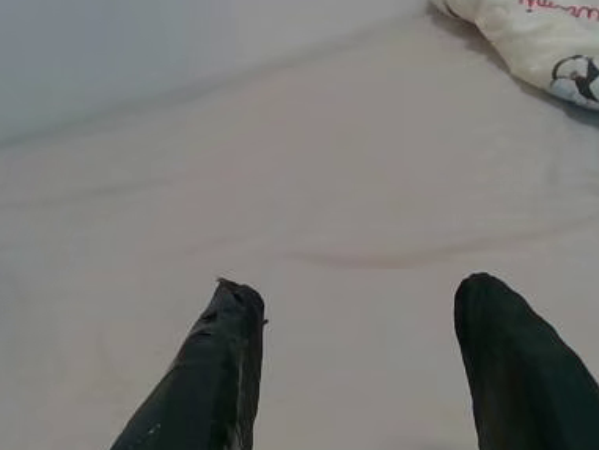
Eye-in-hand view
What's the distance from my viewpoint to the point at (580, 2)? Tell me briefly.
Close to 86.0 centimeters.
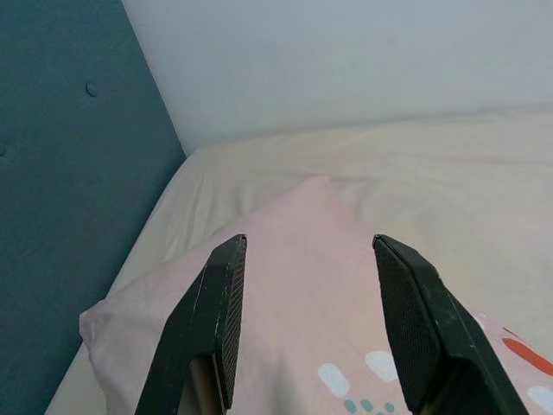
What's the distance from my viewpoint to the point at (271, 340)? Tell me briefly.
Close to 26.6 centimeters.
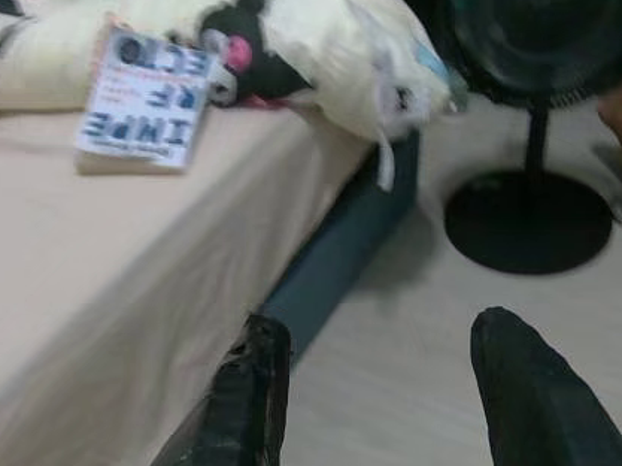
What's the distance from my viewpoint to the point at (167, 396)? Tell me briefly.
Close to 71.9 centimeters.
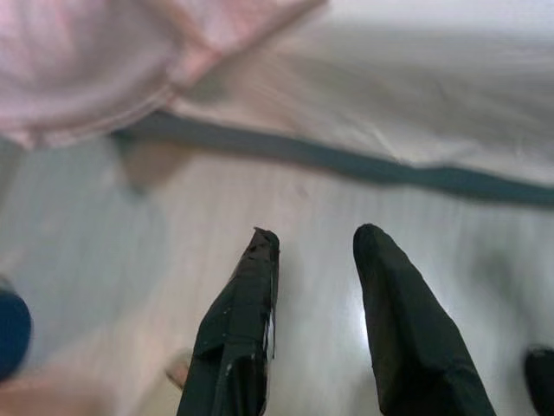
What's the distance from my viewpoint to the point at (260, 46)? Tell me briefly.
Close to 41.5 centimeters.
